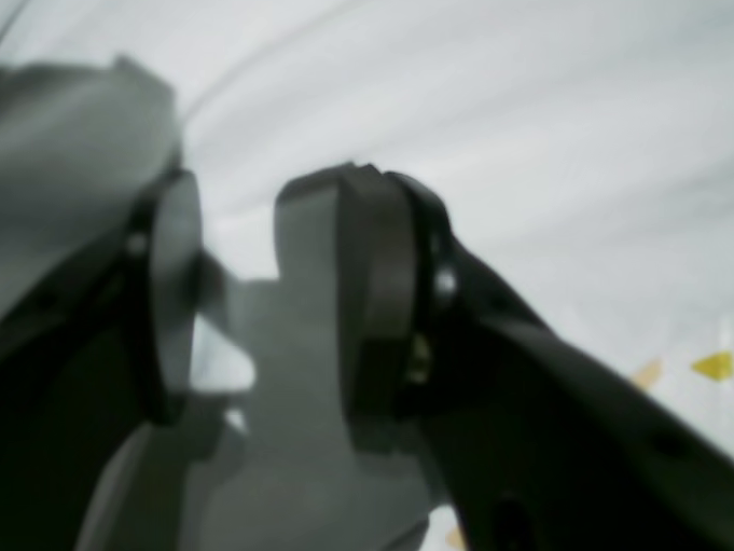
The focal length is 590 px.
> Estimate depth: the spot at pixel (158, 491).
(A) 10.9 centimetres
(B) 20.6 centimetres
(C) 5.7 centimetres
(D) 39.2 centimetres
A
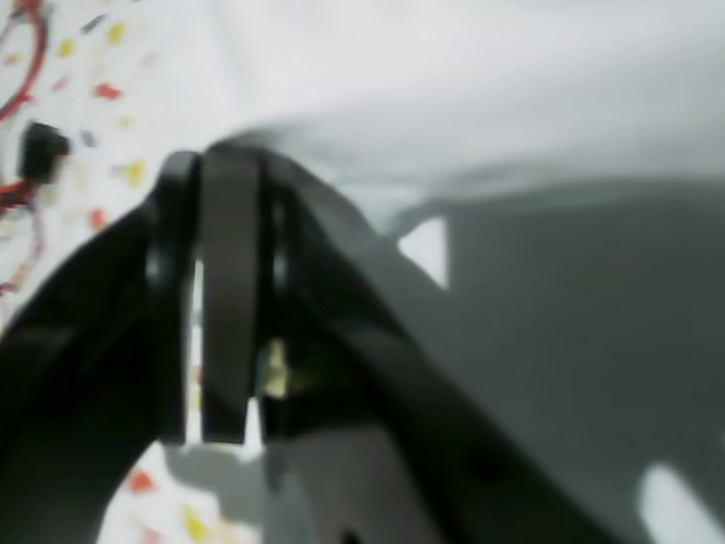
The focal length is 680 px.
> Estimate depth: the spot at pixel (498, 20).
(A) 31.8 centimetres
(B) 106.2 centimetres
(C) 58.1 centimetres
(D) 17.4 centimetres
D
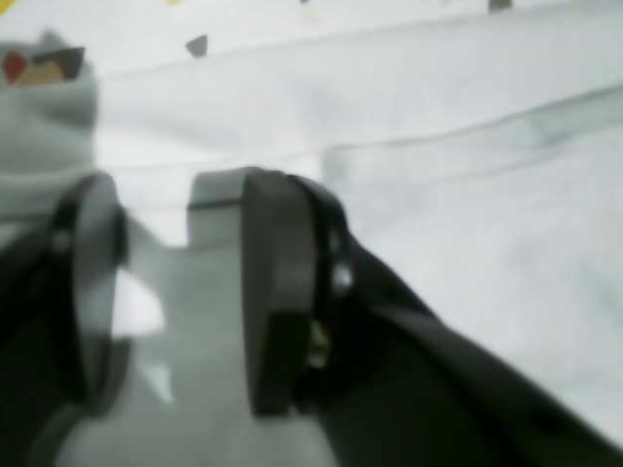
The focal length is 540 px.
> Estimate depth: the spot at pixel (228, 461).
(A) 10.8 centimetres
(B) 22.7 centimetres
A
